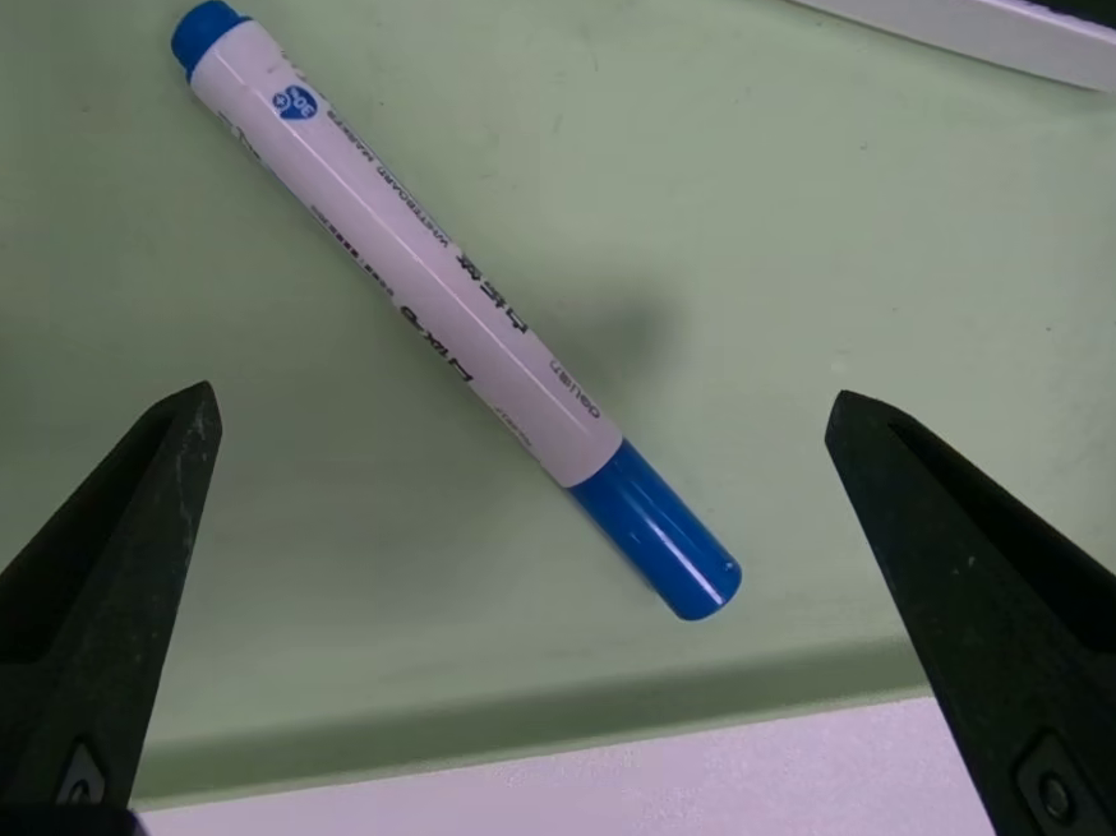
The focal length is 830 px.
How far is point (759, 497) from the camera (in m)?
0.174
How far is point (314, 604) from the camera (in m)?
0.173
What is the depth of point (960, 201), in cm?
16.5
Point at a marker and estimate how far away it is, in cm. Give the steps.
Location: (407, 252)
Endpoints: (424, 337), (486, 281)
Size in the image = sqrt((486 - 424)**2 + (337 - 281)**2) = 84 px
True size ~ 1.5 cm
Depth = focal length * true size / size in the image = 830 * 1.5 / 84 = 14.8 cm
